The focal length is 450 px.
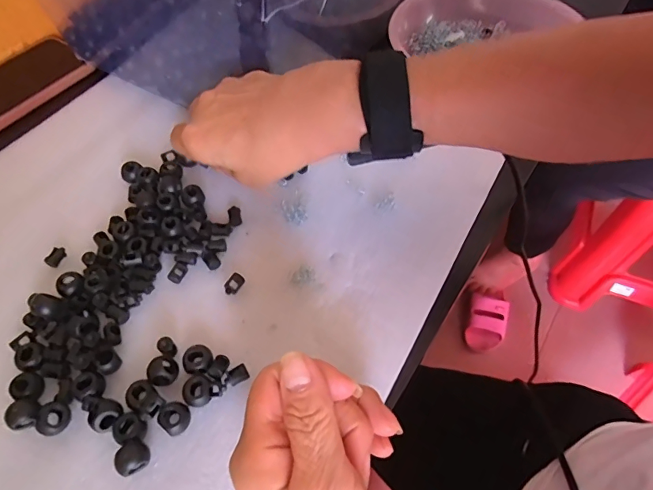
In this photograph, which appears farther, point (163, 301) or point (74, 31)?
point (74, 31)

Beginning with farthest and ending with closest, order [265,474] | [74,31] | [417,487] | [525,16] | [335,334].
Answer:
1. [417,487]
2. [525,16]
3. [74,31]
4. [335,334]
5. [265,474]

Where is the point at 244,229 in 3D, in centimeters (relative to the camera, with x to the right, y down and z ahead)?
(-6.2, -1.2, 33.8)

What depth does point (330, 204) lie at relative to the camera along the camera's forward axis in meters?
0.351

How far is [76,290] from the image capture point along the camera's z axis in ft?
0.992

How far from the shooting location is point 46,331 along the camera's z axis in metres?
0.287

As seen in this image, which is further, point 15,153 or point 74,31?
point 74,31

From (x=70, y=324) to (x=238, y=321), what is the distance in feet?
0.337

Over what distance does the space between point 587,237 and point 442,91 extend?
1.022m

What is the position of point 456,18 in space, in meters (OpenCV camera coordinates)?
(0.143, -0.250, 0.498)

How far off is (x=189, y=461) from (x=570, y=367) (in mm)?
1156

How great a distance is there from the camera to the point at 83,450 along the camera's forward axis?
253 millimetres

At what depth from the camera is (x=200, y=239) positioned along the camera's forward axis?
12.86 inches

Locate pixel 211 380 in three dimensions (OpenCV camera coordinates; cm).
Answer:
(-6.8, 8.0, 26.6)

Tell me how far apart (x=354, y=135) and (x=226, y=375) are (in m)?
0.159

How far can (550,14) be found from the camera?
18.81 inches

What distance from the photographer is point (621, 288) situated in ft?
3.444

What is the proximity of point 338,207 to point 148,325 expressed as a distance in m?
0.160

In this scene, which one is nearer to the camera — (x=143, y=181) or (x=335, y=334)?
(x=335, y=334)

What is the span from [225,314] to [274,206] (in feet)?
0.304

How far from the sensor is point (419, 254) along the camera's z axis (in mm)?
334

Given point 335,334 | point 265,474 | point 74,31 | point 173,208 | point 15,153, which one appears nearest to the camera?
point 265,474

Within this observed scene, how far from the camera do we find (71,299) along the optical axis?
0.979 ft
